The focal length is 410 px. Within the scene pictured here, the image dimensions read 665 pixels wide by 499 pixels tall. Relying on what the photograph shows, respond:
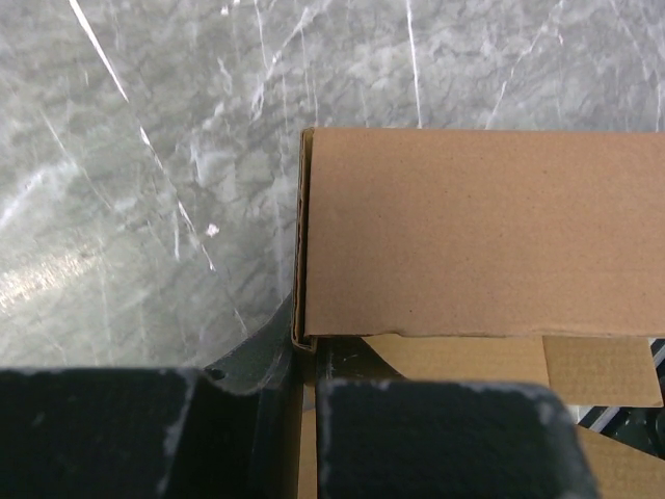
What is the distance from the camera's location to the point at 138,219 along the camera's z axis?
7.80 inches

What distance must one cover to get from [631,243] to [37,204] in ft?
0.725

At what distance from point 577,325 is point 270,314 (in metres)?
0.162

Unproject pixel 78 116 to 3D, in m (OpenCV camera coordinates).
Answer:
(-0.119, -0.064, 0.190)

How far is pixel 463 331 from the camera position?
0.085 meters

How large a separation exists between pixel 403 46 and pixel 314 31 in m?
0.064

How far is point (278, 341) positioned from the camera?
9.5cm

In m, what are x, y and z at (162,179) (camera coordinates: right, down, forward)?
(-0.085, -0.037, 0.204)

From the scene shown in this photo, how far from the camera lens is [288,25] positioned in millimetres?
237

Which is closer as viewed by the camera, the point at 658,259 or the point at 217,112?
the point at 658,259

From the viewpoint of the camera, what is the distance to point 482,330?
0.085 m

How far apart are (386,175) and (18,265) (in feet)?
0.562

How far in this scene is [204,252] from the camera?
0.688 ft

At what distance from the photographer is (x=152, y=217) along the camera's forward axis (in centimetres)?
20.1

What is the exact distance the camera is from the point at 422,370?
18.4cm

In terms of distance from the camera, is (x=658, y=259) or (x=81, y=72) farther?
(x=81, y=72)

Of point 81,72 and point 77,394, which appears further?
point 81,72
